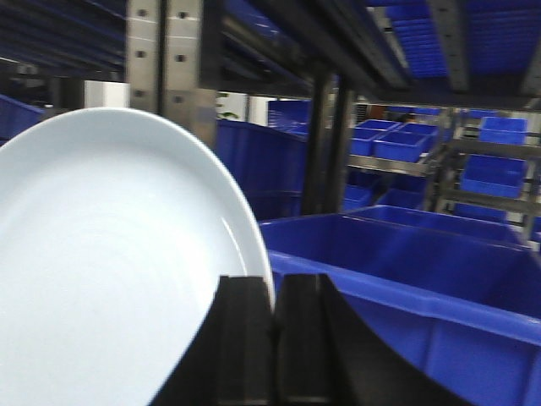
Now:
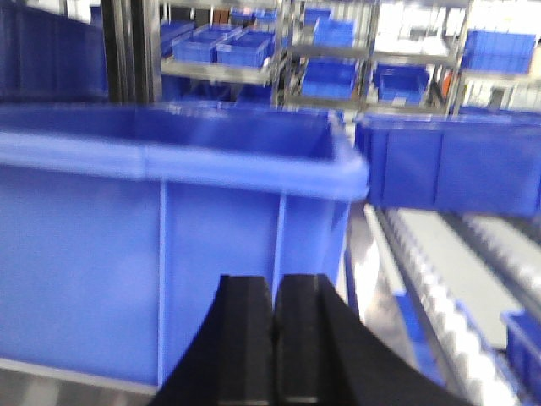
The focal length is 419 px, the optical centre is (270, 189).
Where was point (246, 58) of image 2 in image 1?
[403, 151]
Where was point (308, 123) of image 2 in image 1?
[503, 246]
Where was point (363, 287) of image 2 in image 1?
out of view
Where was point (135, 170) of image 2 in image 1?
[419, 309]
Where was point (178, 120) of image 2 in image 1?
[370, 228]
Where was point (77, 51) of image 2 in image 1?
[283, 157]
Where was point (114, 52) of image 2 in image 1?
[312, 159]
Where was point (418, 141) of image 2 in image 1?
out of view
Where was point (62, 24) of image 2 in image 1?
[278, 138]
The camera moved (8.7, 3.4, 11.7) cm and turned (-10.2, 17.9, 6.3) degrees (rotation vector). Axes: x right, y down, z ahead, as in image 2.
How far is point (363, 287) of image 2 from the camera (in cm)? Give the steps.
Match in image 1: out of view, so can't triangulate
Estimated depth ≈ 44.7 cm
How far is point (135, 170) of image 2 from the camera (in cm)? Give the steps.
Match in image 1: (419, 309)
Lens distortion: small
Corrected for the turn = (419, 309) rotated by (10.2, -17.9, -6.3) degrees = (287, 218)
Disparity in x = 287 - 135 = 152 px
Pixels from centre = 287 - 270 = 17 px
Depth = (focal length · move right - pixels from centre · move ahead) / disparity = (419 · 8.7 - 17 · 11.7) / 152 = (3645.3 - 198.9) / 152 = 3446.4 / 152 = 22.7 cm
